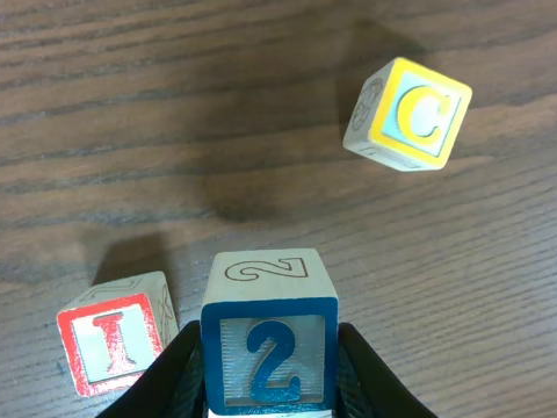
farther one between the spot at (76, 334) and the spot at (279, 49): The spot at (279, 49)
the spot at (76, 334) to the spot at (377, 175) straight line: 4.9 inches
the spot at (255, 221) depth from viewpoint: 6.0 inches
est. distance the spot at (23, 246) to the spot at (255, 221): 3.5 inches
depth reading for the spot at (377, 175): 6.1 inches
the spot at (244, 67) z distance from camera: 5.8 inches
